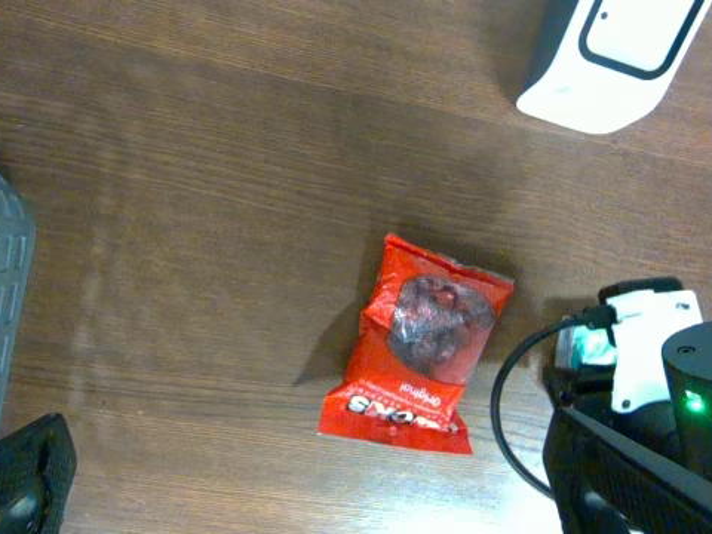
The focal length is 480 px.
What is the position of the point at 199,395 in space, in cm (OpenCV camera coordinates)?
(-12.6, 10.3, 37.6)

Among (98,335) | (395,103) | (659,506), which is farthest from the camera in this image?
(395,103)

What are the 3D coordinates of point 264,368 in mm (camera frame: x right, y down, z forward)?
(-74, 82, 385)

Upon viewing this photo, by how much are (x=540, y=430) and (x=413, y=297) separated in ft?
0.572

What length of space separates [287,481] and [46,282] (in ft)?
0.815

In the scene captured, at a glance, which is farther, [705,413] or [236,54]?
[236,54]

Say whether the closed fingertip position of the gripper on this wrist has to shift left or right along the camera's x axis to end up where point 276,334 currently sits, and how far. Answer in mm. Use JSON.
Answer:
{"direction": "left", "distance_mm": 56}

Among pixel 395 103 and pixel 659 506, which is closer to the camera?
pixel 659 506

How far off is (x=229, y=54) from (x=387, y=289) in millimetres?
223

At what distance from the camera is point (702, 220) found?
451 millimetres

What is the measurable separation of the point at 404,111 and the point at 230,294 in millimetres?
204

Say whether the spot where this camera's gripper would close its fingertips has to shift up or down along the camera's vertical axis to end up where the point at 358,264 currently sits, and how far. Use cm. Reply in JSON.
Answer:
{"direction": "up", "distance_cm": 3.6}

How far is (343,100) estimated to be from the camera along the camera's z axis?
38.9cm

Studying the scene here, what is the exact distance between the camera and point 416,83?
39.9 centimetres

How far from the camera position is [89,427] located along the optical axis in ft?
1.184

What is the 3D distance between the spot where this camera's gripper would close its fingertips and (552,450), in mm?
47

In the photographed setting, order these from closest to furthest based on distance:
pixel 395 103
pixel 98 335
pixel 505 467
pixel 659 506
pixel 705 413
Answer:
pixel 659 506
pixel 705 413
pixel 98 335
pixel 395 103
pixel 505 467

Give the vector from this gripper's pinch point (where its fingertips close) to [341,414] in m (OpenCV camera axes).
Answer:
(-0.003, 0.082, 0.282)

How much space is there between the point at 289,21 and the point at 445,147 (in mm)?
161

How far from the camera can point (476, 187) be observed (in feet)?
1.351

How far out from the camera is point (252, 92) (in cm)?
37.6

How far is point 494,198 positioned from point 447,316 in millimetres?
113

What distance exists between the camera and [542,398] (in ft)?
1.408

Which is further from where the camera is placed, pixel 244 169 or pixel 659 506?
pixel 244 169

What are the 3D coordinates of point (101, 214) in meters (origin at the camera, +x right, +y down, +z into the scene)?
(-0.198, -0.041, 0.357)

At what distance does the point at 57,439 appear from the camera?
86 millimetres

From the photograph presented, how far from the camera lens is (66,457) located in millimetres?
90
